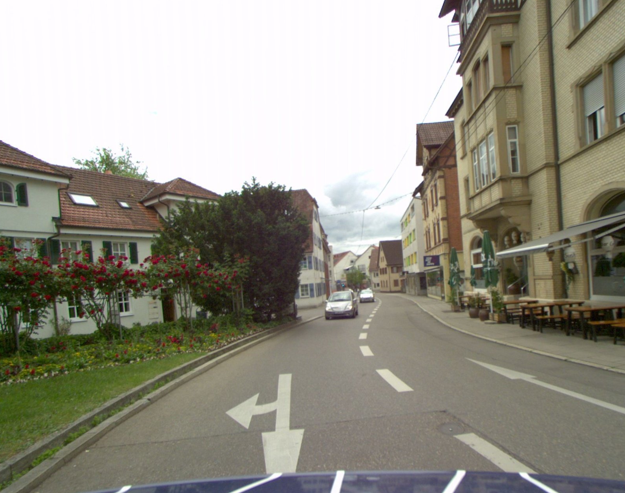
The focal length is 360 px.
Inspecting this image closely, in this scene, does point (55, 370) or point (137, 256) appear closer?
point (55, 370)

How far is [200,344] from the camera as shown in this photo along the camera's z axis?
9773 mm

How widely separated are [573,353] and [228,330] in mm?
10137

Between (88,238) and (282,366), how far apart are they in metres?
15.1

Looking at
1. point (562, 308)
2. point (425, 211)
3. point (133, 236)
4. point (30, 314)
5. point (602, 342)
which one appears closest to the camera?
point (602, 342)

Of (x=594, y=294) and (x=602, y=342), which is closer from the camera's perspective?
(x=602, y=342)

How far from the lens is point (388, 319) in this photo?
18.3 m

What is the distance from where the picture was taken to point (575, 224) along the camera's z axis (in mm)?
10811

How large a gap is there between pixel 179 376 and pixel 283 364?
243cm

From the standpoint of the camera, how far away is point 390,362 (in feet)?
25.3

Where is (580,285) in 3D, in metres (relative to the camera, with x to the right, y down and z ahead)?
(8.49, 1.21, 10.57)

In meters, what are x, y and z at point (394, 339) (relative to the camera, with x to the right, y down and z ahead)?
(2.69, 3.06, 11.15)

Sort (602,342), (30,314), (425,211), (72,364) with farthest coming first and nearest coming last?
(425,211)
(30,314)
(602,342)
(72,364)

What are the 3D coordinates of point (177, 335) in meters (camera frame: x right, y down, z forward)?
(-3.95, 2.68, 10.62)

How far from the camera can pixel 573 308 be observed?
35.1 feet

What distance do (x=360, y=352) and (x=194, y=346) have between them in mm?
4561

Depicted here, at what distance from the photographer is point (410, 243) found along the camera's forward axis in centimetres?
5191

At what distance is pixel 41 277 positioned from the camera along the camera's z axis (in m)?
9.31

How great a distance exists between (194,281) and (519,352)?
34.0ft

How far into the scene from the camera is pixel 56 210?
17.9 metres

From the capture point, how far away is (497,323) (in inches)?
482

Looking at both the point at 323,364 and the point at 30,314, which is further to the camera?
the point at 30,314

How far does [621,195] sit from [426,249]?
27.7 metres
